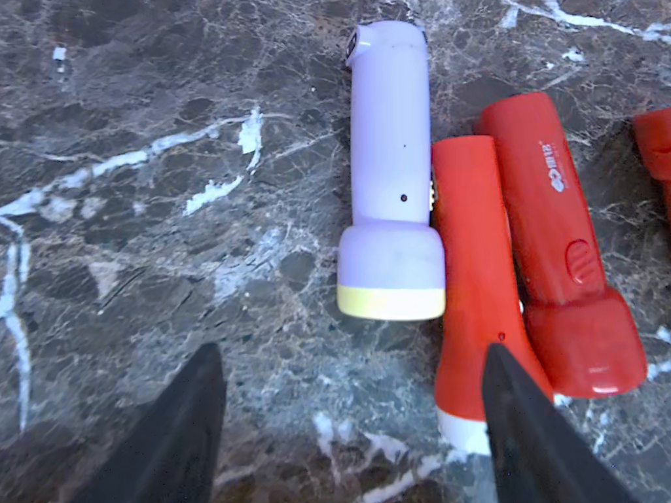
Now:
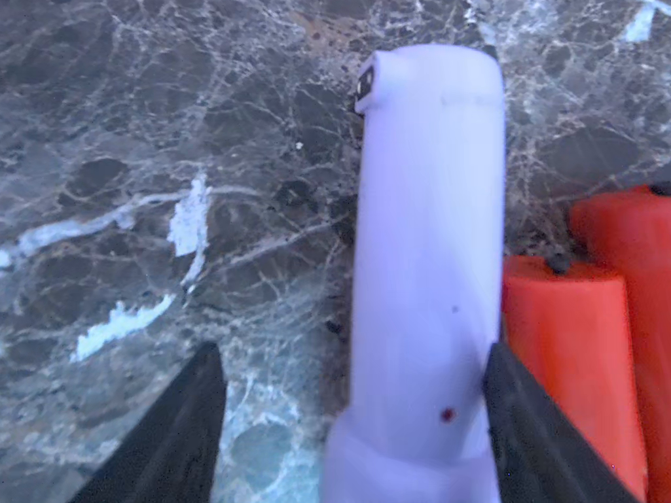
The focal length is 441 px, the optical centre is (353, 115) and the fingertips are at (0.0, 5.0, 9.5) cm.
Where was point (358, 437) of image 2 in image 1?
[356, 225]
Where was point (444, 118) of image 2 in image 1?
[394, 55]
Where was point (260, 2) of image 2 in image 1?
[287, 9]
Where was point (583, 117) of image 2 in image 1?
[480, 71]
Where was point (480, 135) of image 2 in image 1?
[413, 62]
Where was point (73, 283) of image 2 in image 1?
[183, 169]
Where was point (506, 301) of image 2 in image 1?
[433, 157]
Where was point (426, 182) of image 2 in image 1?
[384, 85]
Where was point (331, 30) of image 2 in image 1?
[329, 24]
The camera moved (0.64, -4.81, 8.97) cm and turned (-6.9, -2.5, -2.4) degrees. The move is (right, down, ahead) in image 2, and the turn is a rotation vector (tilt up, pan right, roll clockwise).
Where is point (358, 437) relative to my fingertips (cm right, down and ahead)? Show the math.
In image 1: (356, 225)
Lens distortion: small
Corrected for the turn = (356, 225) rotated by (6.9, 2.5, 2.4) degrees = (372, 170)
Disparity in y = 170 - 437 = -267 px
Pixels from centre = 170 - 115 = 55 px
Depth = (focal length * move down - pixels from centre * move ahead) / disparity = (441 * (-4.81) - 55 * 8.97) / (-267) = (-2121.21 - 493.35) / (-267) = -2614.56 / (-267) = 9.8 cm
Right of the camera: about 0.1 cm
Down from the camera: about 6.7 cm
From the fingertips = (right, down, depth) - fingertips = (0.1, 6.7, 9.8) - (0.0, 5.0, 9.5) = (0.1, 1.7, 0.3) cm
Between the fingers? maybe
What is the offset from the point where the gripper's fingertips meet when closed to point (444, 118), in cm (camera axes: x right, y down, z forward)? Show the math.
In image 1: (394, 55)
Lens distortion: small
Corrected for the turn = (394, 55) rotated by (6.9, 2.5, 2.4) degrees = (418, 2)
Disparity in y = 2 - 118 = -116 px
Pixels from centre = 2 - 115 = -113 px
Depth = (focal length * move down - pixels from centre * move ahead) / disparity = (441 * (-4.81) - (-113) * 8.97) / (-116) = (-2121.21 - (-1013.61)) / (-116) = -1107.6 / (-116) = 9.5 cm
Right of the camera = (x - centre x) * depth / focal length = (444 - 353) * 9.5 / 441 = 2.0 cm
Down from the camera = (y - centre y) * depth / focal length = (118 - 115) * 9.5 / 441 = 0.1 cm
From the fingertips = (right, down, depth) - fingertips = (2.0, 0.1, 9.5) - (0.0, 5.0, 9.5) = (2.0, -4.9, 0.0) cm
Between the fingers? no
